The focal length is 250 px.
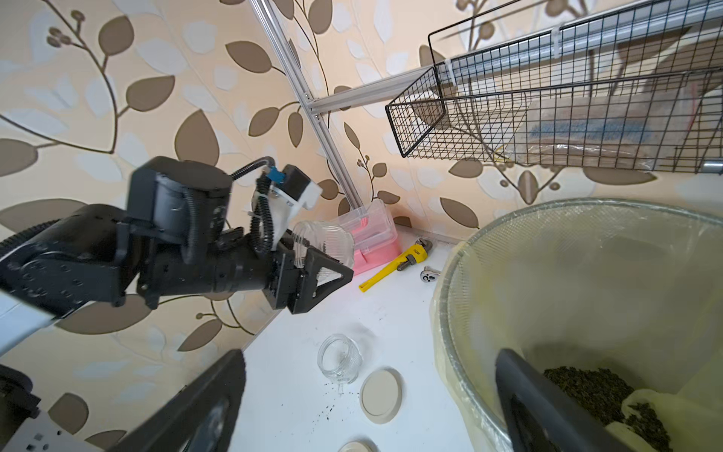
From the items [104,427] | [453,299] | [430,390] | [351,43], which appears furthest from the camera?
[104,427]

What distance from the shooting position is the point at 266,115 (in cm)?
75.2

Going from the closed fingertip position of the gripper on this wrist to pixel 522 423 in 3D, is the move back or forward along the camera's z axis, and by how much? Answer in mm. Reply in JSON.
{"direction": "back", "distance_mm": 20}

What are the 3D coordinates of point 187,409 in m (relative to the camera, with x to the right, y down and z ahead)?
(-0.048, 0.047, 0.067)

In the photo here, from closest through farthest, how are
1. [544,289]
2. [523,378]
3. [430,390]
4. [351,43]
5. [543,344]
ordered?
[523,378], [544,289], [543,344], [430,390], [351,43]

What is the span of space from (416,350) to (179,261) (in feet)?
1.49

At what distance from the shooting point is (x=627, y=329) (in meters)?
0.32

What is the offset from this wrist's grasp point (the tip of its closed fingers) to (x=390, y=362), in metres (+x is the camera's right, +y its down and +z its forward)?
(0.048, 0.225, 0.435)

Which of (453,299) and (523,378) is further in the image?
(453,299)

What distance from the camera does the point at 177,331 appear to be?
0.70 metres

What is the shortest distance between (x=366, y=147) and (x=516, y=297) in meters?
0.55

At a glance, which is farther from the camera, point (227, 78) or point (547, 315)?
point (227, 78)

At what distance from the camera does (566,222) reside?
305 millimetres

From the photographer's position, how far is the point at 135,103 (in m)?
0.57

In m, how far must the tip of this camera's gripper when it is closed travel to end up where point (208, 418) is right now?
0.05

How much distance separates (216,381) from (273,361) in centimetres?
69.8

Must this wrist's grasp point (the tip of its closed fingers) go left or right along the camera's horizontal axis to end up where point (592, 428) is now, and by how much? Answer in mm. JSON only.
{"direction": "right", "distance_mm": 47}

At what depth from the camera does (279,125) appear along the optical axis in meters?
0.78

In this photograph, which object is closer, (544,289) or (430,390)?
(544,289)

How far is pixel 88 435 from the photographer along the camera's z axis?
60.8 cm

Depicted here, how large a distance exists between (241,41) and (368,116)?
392mm

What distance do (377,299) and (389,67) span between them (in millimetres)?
515

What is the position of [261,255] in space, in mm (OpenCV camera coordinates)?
(-121, 36, 288)

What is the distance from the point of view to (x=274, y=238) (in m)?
0.28

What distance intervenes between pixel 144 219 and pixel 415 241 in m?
0.65

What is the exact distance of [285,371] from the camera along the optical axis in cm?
63.5

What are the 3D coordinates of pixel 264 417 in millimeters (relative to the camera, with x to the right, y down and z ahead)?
(-235, 415, 573)
